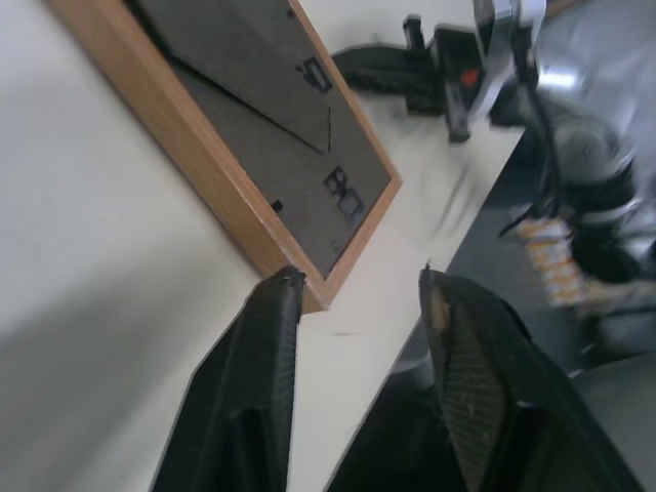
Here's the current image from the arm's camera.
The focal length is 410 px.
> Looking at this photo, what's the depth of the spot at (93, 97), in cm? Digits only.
13.7
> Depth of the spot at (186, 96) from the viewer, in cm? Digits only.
14.0
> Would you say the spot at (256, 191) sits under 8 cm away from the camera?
nope
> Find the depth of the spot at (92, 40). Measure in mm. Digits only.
134
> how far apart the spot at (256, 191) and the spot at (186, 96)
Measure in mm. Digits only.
41
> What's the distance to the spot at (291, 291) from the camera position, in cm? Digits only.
9.0
